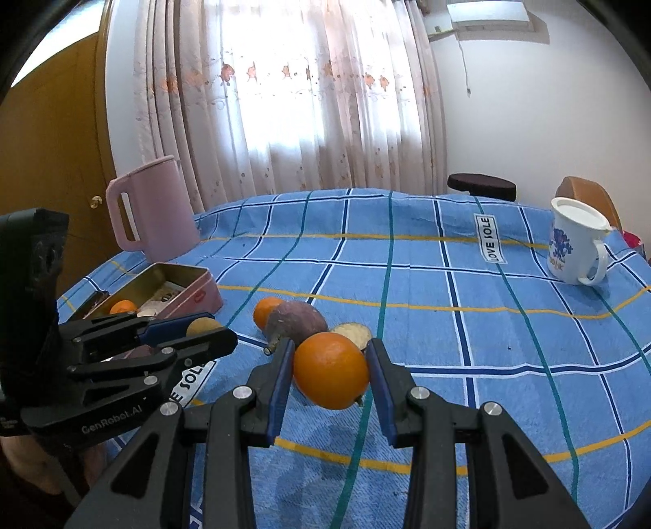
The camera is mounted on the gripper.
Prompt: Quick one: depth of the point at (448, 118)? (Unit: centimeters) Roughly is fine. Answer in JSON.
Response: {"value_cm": 183}

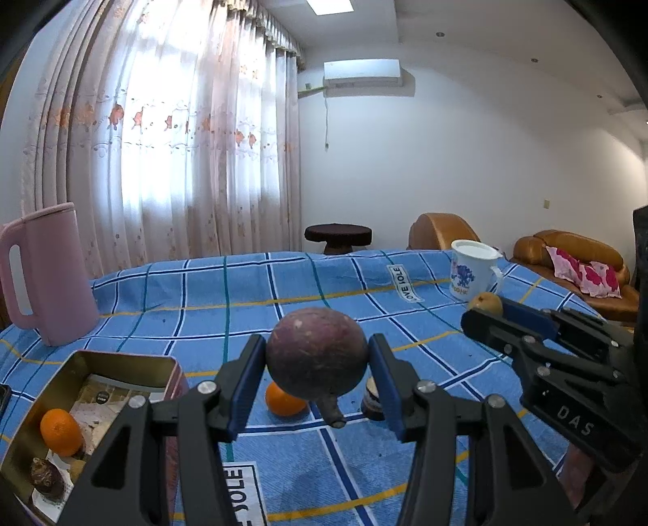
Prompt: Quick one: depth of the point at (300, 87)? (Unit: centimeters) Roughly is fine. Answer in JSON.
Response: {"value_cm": 211}

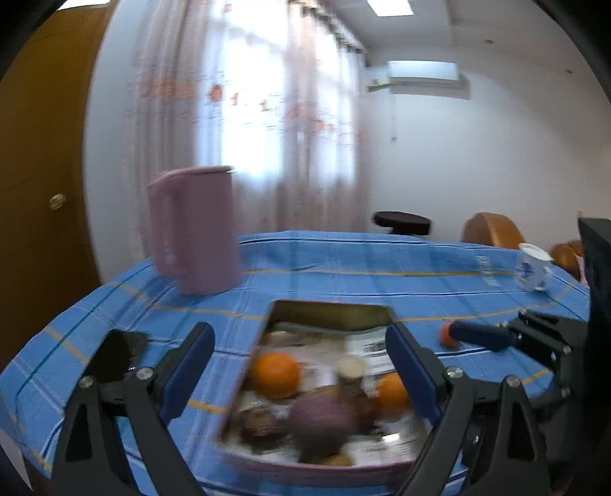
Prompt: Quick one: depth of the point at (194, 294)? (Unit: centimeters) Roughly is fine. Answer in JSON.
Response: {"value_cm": 37}

